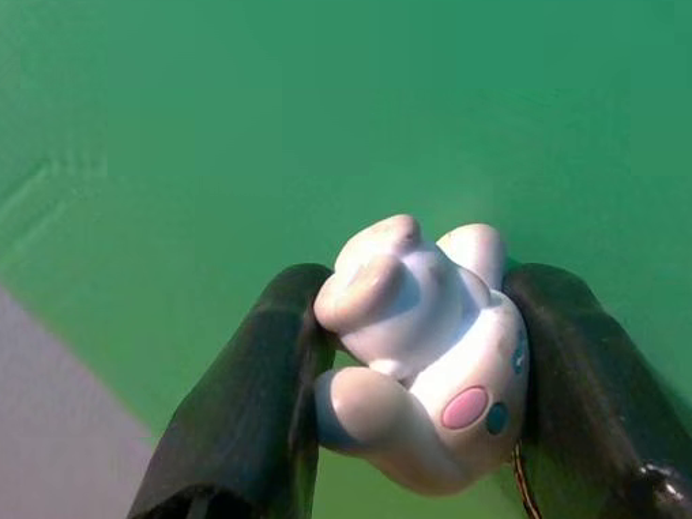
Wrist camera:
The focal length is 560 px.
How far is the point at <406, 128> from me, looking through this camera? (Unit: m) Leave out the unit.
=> 0.099
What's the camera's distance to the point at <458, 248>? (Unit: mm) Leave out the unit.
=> 96
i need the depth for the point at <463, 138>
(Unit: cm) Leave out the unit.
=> 9.7
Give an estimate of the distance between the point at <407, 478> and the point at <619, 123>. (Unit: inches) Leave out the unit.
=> 2.7
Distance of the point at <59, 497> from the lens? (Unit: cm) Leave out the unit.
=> 18.8
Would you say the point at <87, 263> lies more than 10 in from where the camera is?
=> no
